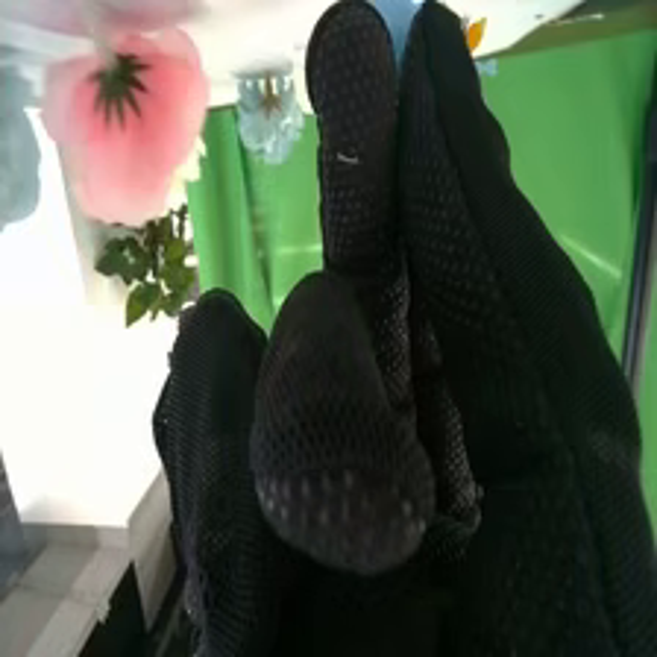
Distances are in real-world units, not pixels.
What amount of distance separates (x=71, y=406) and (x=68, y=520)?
634 mm

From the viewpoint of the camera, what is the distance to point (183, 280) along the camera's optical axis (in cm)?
277.1

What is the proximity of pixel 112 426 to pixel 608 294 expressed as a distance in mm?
3226

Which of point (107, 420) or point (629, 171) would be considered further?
point (107, 420)

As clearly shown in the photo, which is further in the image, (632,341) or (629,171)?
(629,171)

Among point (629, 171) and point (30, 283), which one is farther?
point (30, 283)

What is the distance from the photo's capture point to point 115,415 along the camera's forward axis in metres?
2.736

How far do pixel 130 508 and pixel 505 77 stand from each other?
3215 mm

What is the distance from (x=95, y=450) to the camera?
271.9 centimetres

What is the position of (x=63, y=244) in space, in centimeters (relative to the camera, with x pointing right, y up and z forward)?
(-198.1, 33.7, 242.1)

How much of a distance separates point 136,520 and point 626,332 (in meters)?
3.389

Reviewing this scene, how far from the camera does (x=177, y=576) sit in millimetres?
3364

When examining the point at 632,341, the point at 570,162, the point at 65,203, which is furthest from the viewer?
the point at 65,203

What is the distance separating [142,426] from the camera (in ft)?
9.710

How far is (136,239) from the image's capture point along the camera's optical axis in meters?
2.666

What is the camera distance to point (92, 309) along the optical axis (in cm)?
254.5

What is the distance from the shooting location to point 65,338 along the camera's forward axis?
2.546 meters

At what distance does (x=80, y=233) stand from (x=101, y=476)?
114.5 centimetres

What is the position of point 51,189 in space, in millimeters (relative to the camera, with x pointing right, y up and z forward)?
(-2006, 551, 2349)

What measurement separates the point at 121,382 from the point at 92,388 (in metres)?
0.206

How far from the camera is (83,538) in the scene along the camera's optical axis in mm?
2844

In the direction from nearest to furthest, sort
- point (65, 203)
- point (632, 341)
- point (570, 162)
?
point (632, 341) → point (570, 162) → point (65, 203)

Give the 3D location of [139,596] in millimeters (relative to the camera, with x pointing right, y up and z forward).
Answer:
(-1714, -1357, 2926)
